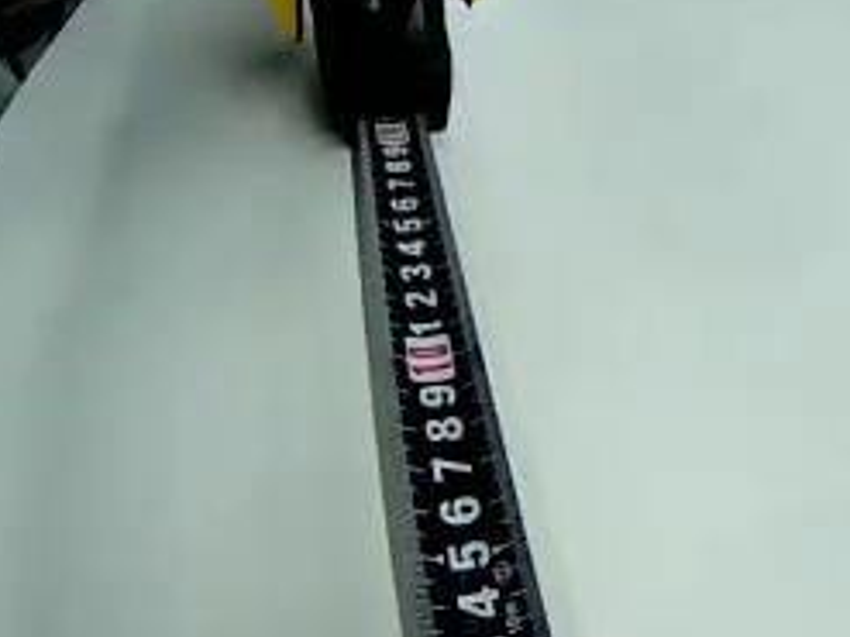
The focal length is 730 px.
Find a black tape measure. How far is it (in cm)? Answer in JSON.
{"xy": [476, 621], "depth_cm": 12.9}
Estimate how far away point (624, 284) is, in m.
0.195
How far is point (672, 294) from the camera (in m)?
0.192
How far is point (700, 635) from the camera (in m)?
0.136
